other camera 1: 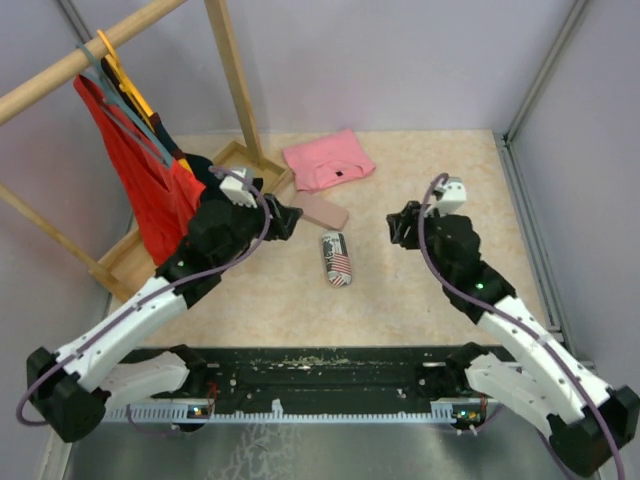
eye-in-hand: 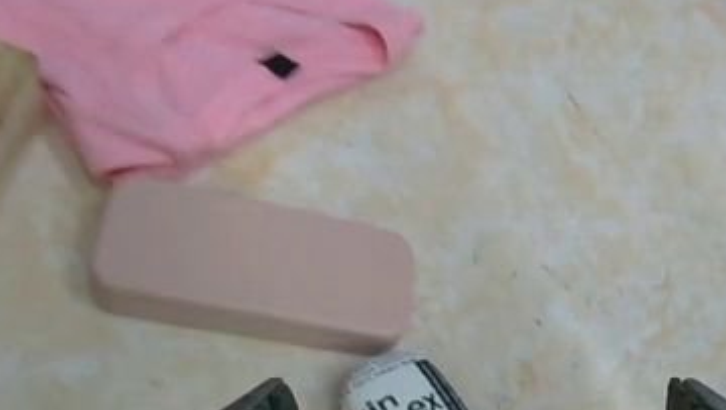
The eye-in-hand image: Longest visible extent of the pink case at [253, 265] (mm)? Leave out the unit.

165

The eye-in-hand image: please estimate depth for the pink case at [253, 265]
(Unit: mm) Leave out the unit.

408

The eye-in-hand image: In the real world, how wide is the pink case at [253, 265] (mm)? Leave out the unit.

72

